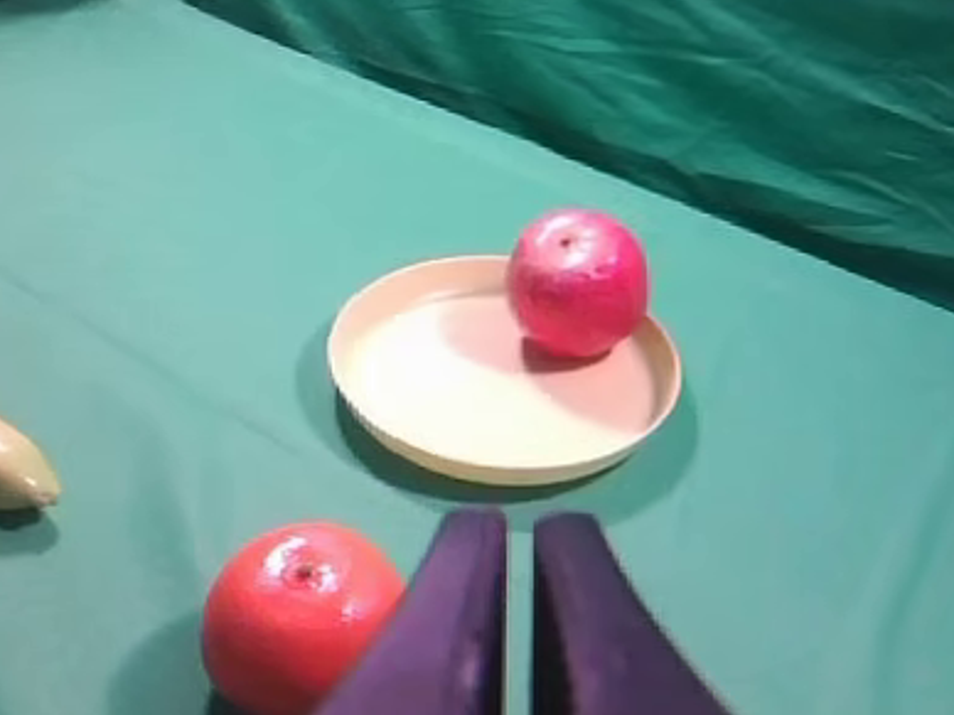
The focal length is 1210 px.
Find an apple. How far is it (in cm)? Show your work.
Location: (579, 283)
Opposite edges: (579, 210), (579, 364)
Span in the image = 364 − 210 = 154 px
Real span ≈ 8.6 cm
Distance from the camera = focal length × real span ÷ span in the image = 1210 × 8.6 ÷ 154 = 67.6 cm
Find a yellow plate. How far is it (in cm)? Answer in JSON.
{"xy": [463, 401], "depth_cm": 64.7}
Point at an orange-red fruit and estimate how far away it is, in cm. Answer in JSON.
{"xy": [298, 615], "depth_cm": 42.8}
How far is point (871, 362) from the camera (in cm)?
71.3
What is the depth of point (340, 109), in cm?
94.4
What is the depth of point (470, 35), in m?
0.944
